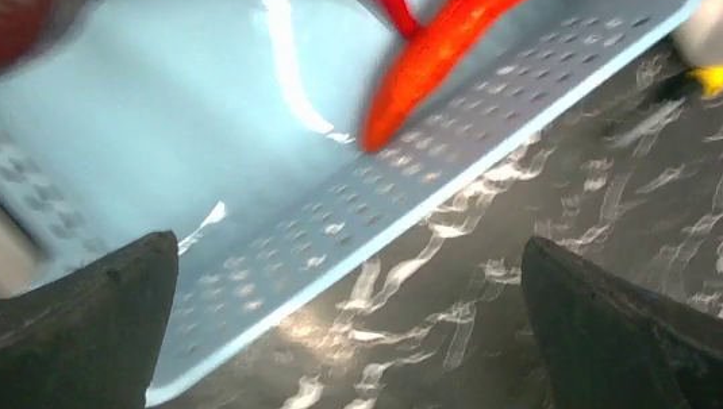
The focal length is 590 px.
**How far is it from the surface at (516, 269) over to the blue basket at (241, 173) in cm?**
17.5 centimeters.

**Let me check the distance from the surface at (718, 235) to the surface at (252, 186). (in cm)**
31.8 centimeters.

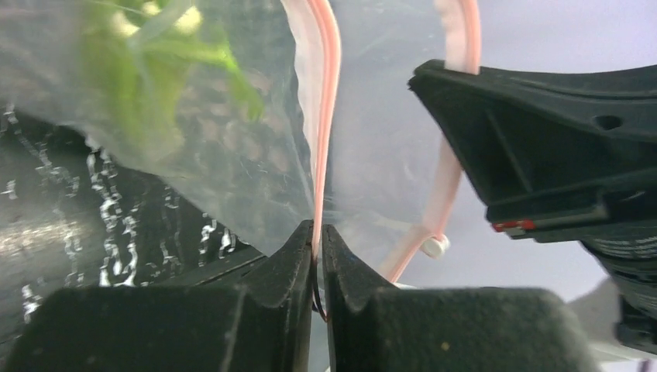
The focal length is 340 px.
**How far is it from the surface at (281, 23) over to the surface at (524, 47) in cm?**
45.6 centimeters.

**Let me check the distance from the surface at (84, 177) to the surface at (473, 95). (in cm)**
35.9 centimeters.

